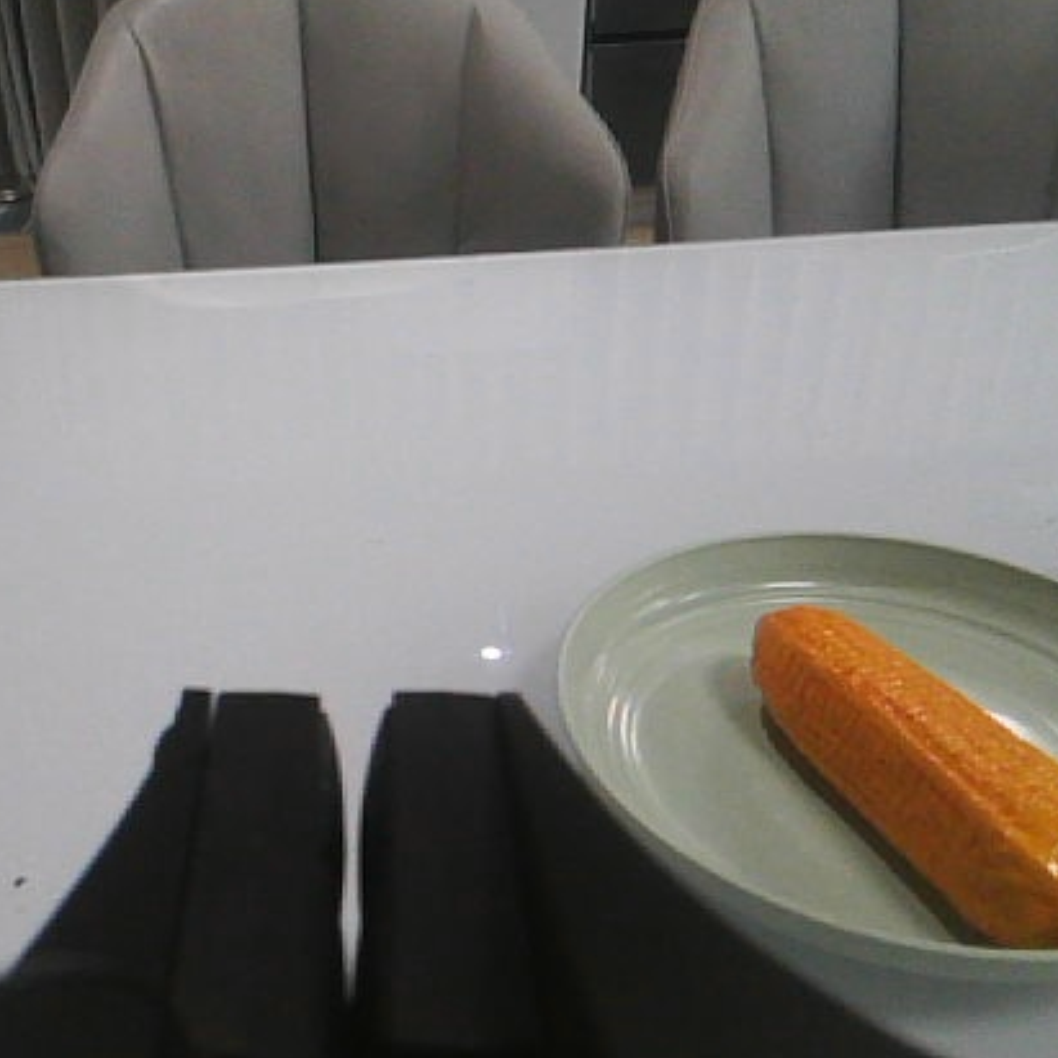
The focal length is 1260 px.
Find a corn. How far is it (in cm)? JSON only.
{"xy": [1010, 837], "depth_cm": 30.7}
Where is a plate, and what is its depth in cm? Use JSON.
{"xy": [662, 704], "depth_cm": 40.7}
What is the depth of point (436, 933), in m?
0.081
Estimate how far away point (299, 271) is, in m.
0.854
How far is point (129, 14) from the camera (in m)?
1.081
